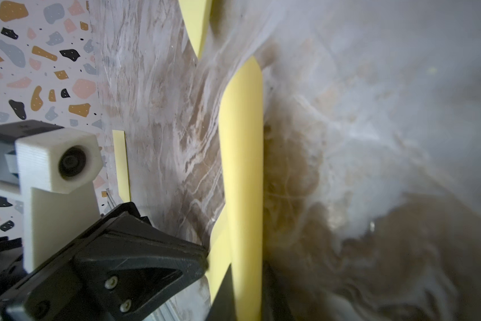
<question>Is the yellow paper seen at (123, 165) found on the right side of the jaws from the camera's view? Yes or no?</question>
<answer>No.</answer>
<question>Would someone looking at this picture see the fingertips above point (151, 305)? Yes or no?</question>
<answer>Yes.</answer>
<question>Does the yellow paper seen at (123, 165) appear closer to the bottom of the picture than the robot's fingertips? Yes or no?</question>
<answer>No.</answer>
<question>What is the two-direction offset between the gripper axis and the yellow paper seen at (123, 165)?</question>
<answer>In the gripper frame, pointing the fingers straight at the yellow paper seen at (123, 165) calls for a shift of 247 mm left and 82 mm down.</answer>
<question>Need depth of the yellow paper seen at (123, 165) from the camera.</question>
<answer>From the viewpoint of this photo, the yellow paper seen at (123, 165) is 370 mm away.</answer>
